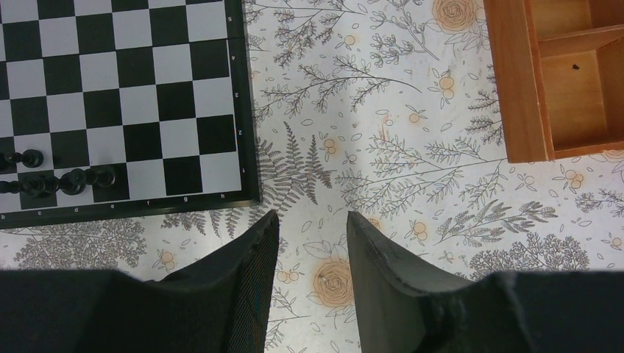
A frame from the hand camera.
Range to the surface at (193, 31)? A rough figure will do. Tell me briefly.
The depth of the surface at (193, 31) is 27 cm.
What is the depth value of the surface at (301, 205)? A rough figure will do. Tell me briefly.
The depth at the surface at (301, 205) is 28 cm.
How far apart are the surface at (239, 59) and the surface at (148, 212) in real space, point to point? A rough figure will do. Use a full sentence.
The actual distance between the surface at (239, 59) and the surface at (148, 212) is close to 15 cm.
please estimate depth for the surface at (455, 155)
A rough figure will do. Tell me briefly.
The surface at (455, 155) is at a depth of 28 cm.
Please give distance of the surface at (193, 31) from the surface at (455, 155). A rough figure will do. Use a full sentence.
A straight line from the surface at (193, 31) to the surface at (455, 155) would be 25 cm long.
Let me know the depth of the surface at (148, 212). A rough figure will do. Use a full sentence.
The camera sees the surface at (148, 212) at a depth of 27 cm.
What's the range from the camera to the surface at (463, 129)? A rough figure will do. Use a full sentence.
The camera sees the surface at (463, 129) at a depth of 28 cm.
